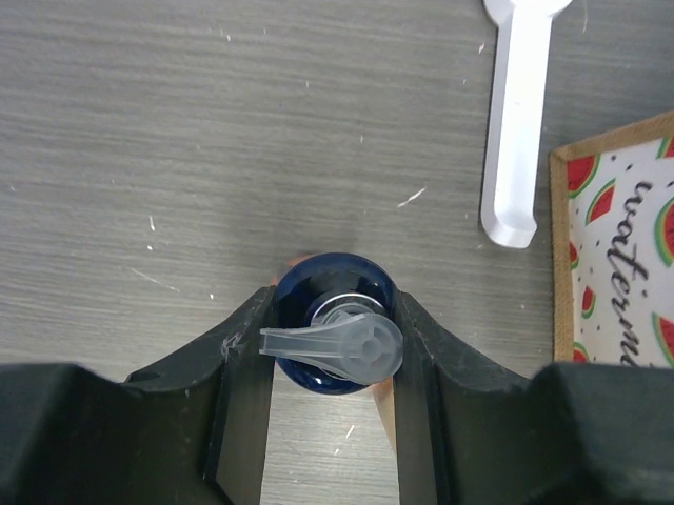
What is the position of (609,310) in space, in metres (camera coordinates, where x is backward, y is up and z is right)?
(-0.236, -0.033, 0.157)

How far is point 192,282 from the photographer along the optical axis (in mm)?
290

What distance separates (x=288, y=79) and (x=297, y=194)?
83 millimetres

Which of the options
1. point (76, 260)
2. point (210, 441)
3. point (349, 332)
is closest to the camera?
point (210, 441)

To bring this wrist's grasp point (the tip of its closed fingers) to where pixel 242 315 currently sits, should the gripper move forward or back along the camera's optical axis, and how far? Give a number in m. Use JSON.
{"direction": "back", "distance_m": 0.032}

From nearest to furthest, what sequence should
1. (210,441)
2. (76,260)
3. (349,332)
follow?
1. (210,441)
2. (349,332)
3. (76,260)

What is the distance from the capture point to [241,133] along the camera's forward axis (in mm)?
294

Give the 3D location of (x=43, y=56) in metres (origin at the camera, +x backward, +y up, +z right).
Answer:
(-0.290, 0.141, -0.209)

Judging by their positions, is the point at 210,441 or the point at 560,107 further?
the point at 560,107

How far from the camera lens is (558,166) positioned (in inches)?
11.69

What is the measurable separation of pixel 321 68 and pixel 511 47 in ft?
0.432

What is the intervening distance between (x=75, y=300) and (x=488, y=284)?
29.4 cm

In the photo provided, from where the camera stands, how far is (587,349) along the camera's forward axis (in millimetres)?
269

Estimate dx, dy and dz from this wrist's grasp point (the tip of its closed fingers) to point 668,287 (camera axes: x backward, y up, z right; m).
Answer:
(-0.035, 0.002, 0.152)

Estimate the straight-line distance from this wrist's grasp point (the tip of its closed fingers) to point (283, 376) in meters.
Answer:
0.162

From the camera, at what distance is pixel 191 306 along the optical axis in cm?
29.0

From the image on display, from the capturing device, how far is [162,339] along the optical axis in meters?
0.289

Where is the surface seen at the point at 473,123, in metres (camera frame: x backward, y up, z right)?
(-0.300, 0.095, 0.100)

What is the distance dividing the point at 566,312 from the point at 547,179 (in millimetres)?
98

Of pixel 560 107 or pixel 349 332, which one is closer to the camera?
pixel 349 332

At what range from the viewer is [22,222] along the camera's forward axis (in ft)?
0.942

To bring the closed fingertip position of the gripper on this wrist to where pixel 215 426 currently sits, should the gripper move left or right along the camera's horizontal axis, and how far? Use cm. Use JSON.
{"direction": "left", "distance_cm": 1.9}

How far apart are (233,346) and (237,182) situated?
0.716 ft

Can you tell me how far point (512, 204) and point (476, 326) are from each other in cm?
9.0

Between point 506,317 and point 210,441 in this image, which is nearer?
point 210,441

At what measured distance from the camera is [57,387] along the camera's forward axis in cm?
3.5

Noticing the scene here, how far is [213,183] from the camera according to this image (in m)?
0.292
